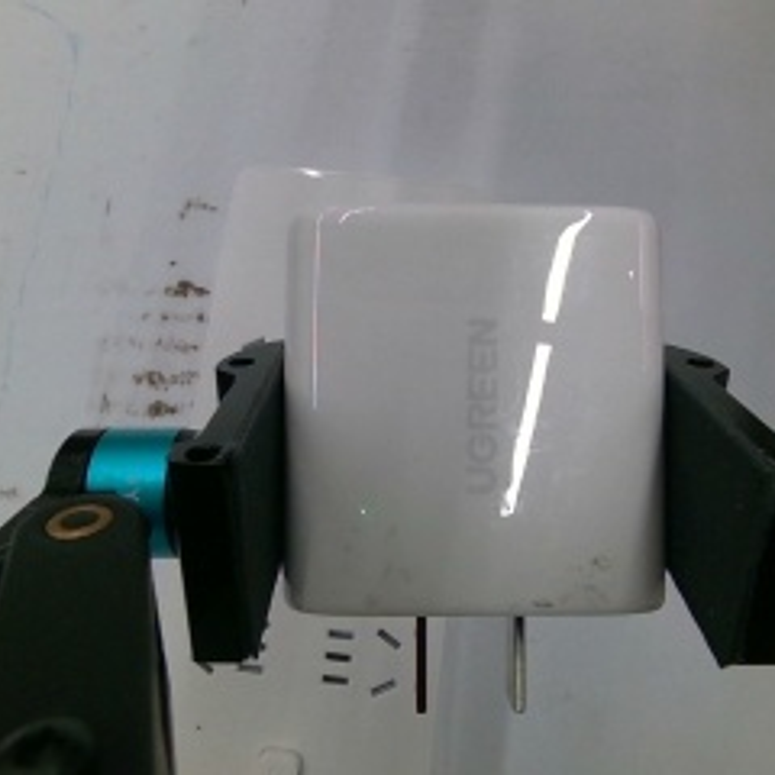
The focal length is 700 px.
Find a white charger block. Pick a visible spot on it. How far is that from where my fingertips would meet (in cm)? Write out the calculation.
Where the fingertips would meet: pixel (460, 434), depth ≈ 11.4 cm
White charger block: pixel (473, 321), depth ≈ 7.7 cm
Ahead = object depth - fingertip depth = 7.7 - 11.4 = -3.7 cm
Right of the fingertips ≈ -0.2 cm
Down from the fingertips ≈ -1.5 cm
Distance = √(ahead² + right² + down²) = √((-3.7)² + (-0.2)² + (-1.5)²) = 4.0 cm
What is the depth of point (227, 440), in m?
0.065
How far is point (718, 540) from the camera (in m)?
0.070
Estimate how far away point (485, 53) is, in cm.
27.7
